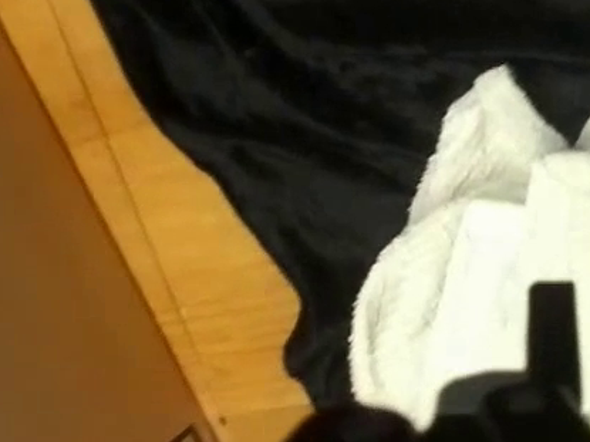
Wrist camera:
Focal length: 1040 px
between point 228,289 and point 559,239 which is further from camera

Point 228,289

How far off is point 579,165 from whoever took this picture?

About 35.1 cm

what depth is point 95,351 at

About 52.6 cm

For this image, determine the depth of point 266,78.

About 47.1 cm

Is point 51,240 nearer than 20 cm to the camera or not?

No

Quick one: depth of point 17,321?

About 49.7 cm

